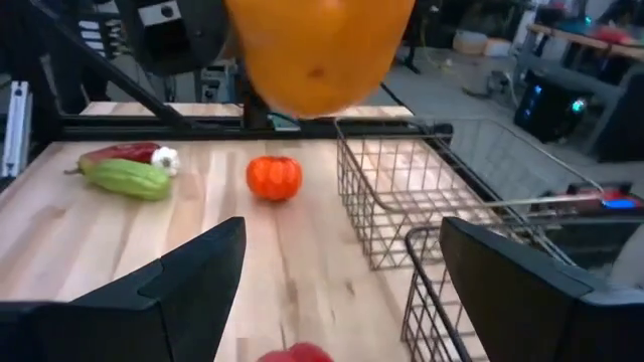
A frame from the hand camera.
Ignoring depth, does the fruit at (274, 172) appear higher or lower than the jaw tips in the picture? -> higher
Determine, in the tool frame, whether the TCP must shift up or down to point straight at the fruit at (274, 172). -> down
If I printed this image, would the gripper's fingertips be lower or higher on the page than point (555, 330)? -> higher
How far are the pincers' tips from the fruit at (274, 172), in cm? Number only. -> 36.0
